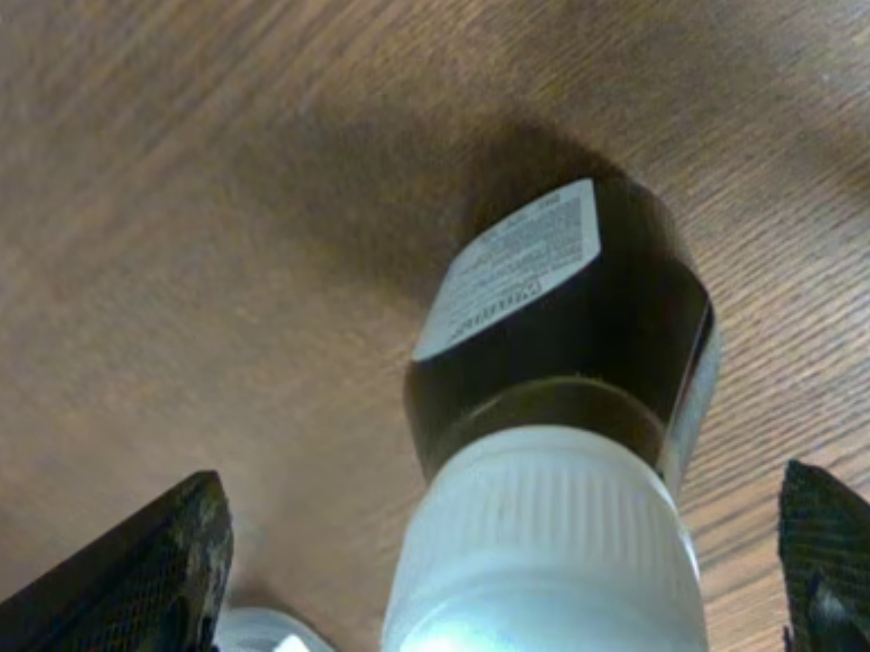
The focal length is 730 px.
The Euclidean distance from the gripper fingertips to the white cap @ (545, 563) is 1.4 inches.
